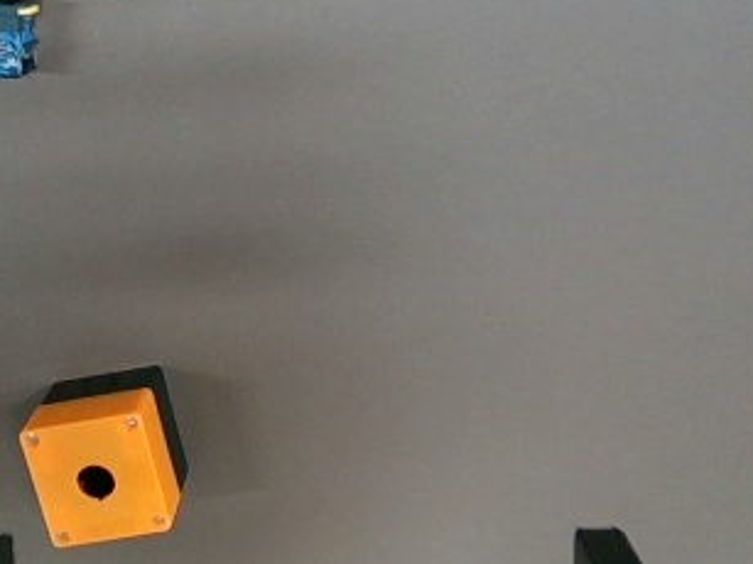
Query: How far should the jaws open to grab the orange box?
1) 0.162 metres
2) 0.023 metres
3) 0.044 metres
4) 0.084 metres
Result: 4)
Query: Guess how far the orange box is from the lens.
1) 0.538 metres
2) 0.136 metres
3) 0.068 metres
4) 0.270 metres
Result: 1)
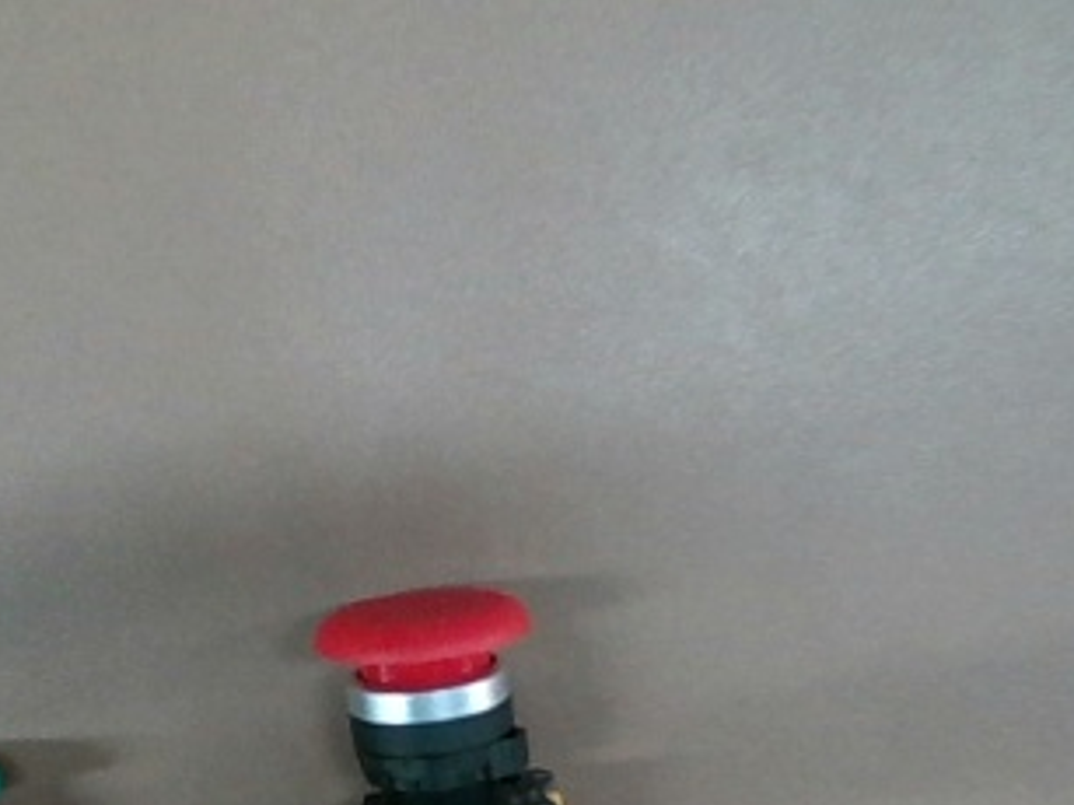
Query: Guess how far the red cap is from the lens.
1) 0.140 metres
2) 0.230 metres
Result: 2)
